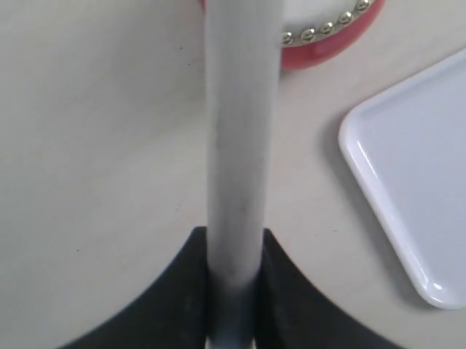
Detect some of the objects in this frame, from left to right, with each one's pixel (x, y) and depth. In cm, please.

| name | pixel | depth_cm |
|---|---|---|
| red round object with silver beads | [315, 32] | 22.2 |
| white plastic tray | [405, 145] | 31.3 |

